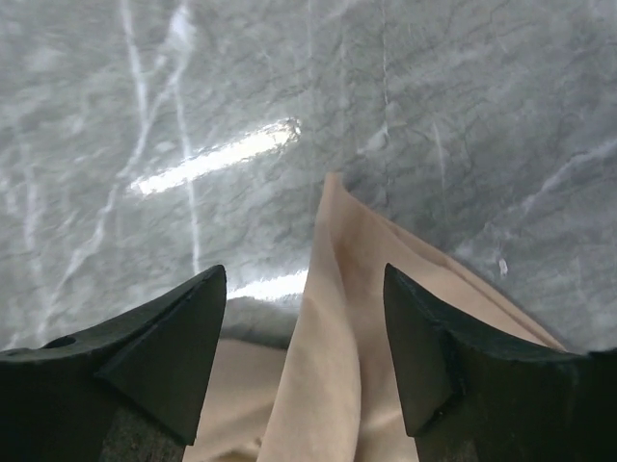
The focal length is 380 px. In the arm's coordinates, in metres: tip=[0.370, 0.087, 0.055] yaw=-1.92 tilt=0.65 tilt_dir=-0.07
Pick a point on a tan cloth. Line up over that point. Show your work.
Tan cloth: at (333, 411)
Where the gripper would land: (323, 245)
Gap right in the image ≈ 0.009 m
Gap up in the image ≈ -0.083 m
Image right, in the arm's axes = (cos(yaw), sin(yaw)) = (cos(-1.92), sin(-1.92)) = (-0.342, -0.940)
Image up, in the arm's axes = (-sin(yaw), cos(yaw)) = (0.940, -0.342)
Move = gap right × image right + gap up × image up = 0.009 × (-0.342, -0.940) + (-0.083) × (0.940, -0.342) = (-0.081, 0.020) m
New position = tip + move = (0.370, 0.087) + (-0.081, 0.020) = (0.289, 0.107) m
Distance to move = √((-0.081)² + 0.020²) = 0.083 m
Already lined up (within 0.02 m)? 0.083 ≥ 0.02, so no
